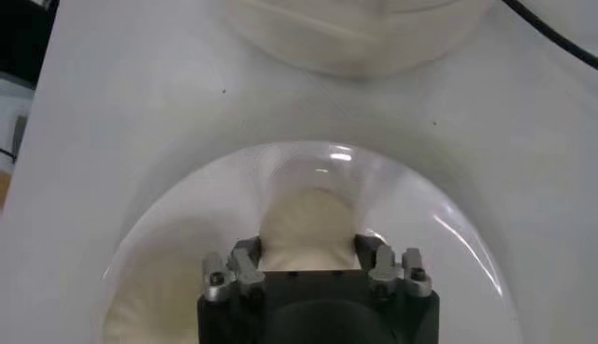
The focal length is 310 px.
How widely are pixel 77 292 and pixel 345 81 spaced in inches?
11.21

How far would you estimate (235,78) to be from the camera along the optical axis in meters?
0.28

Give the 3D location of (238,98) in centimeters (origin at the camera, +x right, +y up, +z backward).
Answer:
(-5.5, 7.0, -27.3)

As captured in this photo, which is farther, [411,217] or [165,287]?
[411,217]

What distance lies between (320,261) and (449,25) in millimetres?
246

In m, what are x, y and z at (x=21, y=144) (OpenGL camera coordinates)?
(-0.236, 0.028, -0.258)

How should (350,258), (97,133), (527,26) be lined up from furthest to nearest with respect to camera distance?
1. (527,26)
2. (97,133)
3. (350,258)

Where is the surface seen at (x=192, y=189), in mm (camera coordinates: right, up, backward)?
(-83, -9, -234)

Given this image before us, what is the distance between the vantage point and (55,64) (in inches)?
10.60

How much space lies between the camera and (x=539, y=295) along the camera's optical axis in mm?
260

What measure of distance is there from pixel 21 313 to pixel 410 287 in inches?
11.44

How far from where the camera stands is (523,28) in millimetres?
295

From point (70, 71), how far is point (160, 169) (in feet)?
0.40

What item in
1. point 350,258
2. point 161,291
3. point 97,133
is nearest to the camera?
point 161,291

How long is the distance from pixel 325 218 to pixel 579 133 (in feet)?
0.83

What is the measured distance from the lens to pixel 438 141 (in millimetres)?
275

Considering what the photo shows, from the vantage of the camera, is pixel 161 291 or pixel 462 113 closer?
pixel 161 291

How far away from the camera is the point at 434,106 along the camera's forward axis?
0.28 m

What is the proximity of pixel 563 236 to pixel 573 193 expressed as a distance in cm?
4.0

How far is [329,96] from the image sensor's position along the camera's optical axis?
27.7cm

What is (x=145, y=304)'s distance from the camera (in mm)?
198

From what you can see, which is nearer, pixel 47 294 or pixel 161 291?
pixel 161 291

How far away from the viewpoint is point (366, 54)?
0.28 metres
